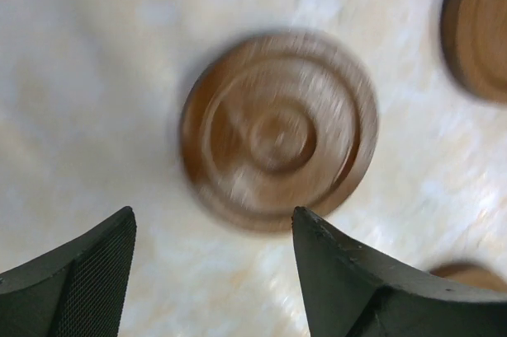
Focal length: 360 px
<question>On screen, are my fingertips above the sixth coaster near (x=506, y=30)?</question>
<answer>No.</answer>
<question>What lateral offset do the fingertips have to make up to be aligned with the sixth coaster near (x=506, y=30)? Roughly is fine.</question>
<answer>Right 16 centimetres.</answer>
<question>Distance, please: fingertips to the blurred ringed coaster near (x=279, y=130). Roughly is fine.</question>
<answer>~7 centimetres.</answer>
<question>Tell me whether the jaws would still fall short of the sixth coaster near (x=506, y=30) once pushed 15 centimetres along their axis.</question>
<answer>No.</answer>
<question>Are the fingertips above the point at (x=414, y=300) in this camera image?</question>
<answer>Yes.</answer>
